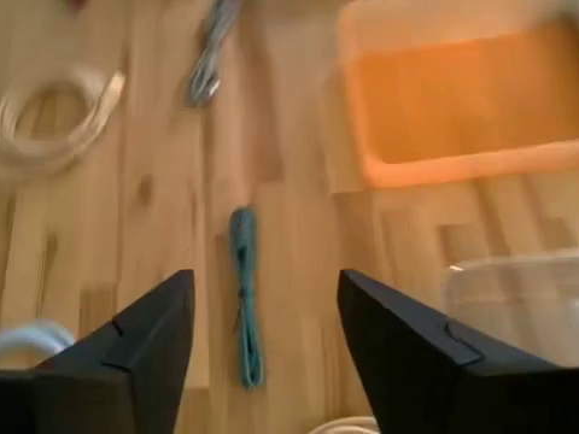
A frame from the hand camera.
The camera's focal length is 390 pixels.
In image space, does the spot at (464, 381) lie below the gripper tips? Yes
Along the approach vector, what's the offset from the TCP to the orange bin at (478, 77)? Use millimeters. About 342 millimeters
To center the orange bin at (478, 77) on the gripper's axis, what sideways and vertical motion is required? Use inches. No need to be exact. Right by 10 inches, up by 2 inches
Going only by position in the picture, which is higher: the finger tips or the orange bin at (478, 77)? The orange bin at (478, 77)
